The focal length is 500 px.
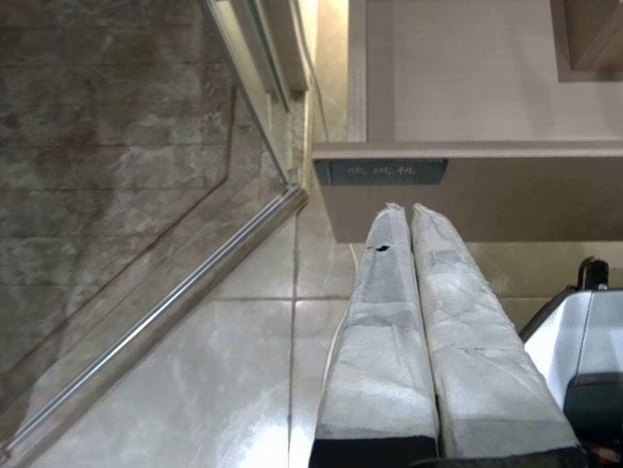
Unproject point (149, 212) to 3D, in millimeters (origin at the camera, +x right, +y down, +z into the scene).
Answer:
(-256, -33, 812)

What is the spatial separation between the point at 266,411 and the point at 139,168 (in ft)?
1.434

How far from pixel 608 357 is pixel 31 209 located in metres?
0.841

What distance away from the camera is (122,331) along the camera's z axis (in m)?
0.745

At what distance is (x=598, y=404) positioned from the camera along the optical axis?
1.554ft

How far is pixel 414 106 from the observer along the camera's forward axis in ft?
1.867

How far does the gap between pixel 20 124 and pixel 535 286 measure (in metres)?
0.885

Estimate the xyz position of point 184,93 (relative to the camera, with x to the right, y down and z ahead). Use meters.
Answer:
(-0.217, -0.238, 0.877)

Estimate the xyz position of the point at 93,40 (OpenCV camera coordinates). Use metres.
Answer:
(-0.381, -0.338, 0.920)

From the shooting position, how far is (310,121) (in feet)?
2.773

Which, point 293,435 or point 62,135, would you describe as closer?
point 293,435

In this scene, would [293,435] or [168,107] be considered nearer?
[293,435]

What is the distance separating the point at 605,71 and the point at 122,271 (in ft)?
2.362

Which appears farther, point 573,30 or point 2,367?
point 2,367

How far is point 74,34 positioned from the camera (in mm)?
926

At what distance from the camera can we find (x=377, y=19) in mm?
605

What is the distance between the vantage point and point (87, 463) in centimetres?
72.1

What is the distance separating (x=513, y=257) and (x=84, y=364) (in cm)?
66.4

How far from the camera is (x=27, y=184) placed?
843mm

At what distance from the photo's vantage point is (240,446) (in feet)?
2.328

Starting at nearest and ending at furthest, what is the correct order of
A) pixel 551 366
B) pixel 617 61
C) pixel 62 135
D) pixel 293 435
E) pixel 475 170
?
pixel 475 170 < pixel 551 366 < pixel 617 61 < pixel 293 435 < pixel 62 135

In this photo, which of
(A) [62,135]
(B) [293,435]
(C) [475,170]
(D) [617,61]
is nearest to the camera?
(C) [475,170]

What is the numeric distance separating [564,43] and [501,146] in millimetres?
337
